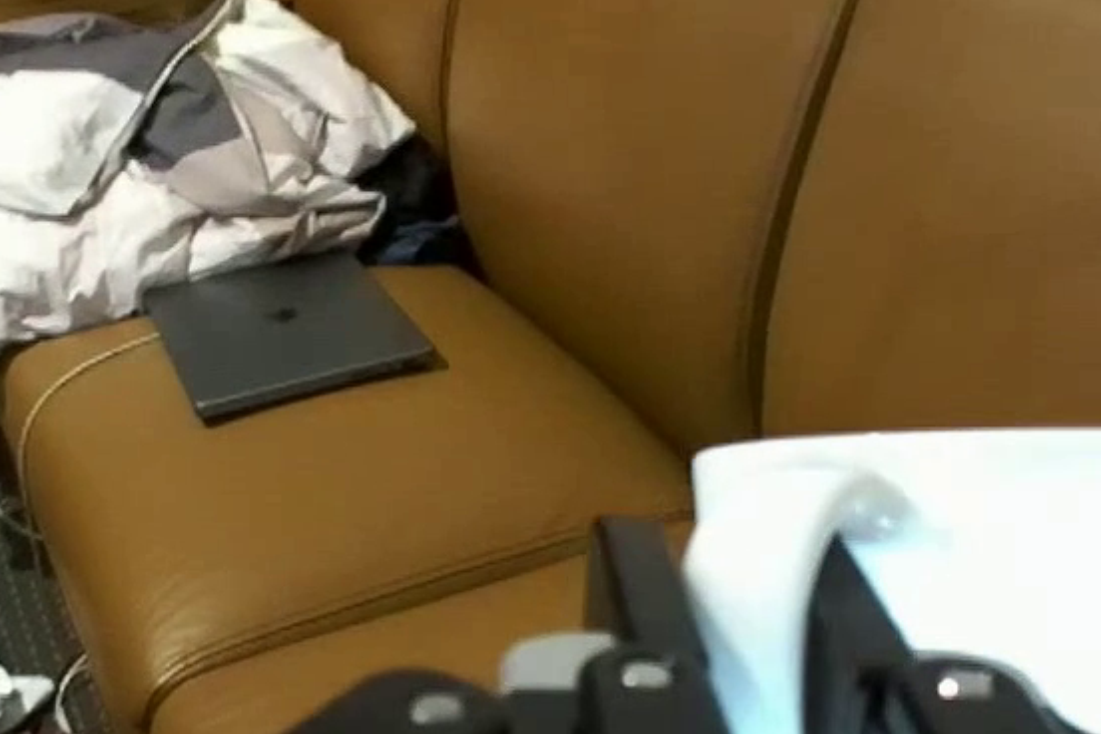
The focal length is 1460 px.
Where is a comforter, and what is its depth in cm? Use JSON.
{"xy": [96, 166], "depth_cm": 154.6}
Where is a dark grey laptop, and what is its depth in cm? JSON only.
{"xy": [288, 334], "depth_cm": 141.0}
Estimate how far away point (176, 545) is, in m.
1.191
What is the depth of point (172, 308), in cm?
147.1
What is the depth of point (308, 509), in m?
1.206
